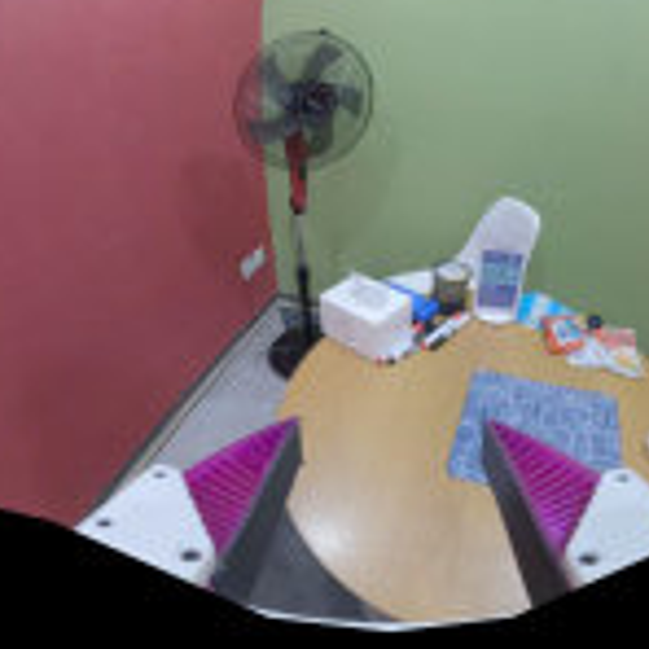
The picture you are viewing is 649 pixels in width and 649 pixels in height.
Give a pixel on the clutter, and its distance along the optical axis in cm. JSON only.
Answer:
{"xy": [559, 331], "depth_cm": 71.2}

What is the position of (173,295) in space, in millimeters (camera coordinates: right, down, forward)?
(-588, -96, 1399)

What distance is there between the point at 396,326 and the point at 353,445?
0.254 metres

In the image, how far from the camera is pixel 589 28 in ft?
2.583

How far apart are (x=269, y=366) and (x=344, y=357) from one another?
3.410 ft

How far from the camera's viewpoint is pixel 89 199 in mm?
938

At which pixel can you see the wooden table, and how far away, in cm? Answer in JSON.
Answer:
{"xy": [405, 497], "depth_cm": 50.3}

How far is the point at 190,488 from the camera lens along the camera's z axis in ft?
0.351

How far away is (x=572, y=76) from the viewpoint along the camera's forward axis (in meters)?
0.941

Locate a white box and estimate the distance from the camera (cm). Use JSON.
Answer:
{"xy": [366, 322], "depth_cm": 69.7}

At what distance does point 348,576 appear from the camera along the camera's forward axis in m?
0.415

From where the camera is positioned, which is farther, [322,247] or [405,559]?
[322,247]

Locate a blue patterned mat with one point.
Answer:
(550, 431)

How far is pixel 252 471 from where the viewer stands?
0.126 meters

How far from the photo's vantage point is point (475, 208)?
55.87 inches

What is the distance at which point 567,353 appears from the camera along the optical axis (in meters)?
0.692

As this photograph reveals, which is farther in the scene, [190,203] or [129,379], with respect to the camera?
[190,203]

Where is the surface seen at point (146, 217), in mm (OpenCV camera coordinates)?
(-620, -341, 1173)

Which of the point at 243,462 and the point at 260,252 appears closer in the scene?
the point at 243,462

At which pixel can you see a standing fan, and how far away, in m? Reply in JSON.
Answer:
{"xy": [304, 103], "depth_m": 0.967}

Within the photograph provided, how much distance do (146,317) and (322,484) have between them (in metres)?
1.025

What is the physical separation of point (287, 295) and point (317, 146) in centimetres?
107.0
